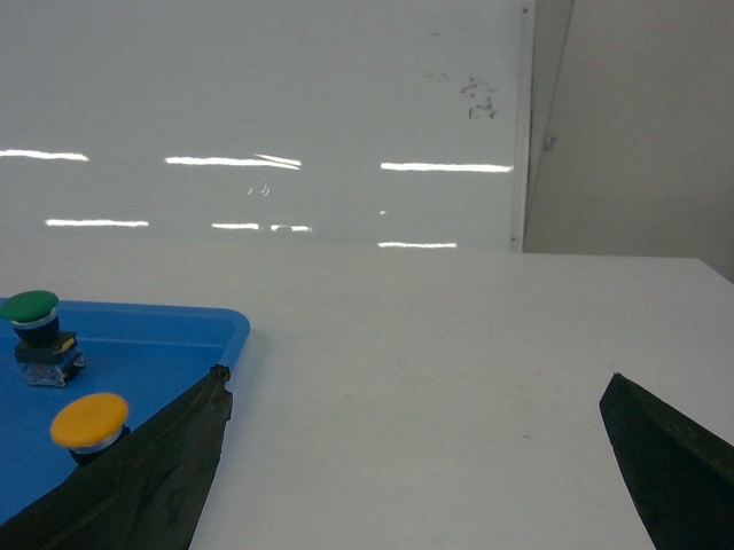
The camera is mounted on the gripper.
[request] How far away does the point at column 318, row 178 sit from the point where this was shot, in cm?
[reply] approx. 64.3 cm
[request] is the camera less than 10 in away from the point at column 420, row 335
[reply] no
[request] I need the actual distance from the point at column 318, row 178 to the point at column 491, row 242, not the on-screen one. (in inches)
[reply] approx. 10.2 in
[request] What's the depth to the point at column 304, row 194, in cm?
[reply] approx. 64.6 cm
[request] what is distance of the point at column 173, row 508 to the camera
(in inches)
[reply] approx. 3.1 in
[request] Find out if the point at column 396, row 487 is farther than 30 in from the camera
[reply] no
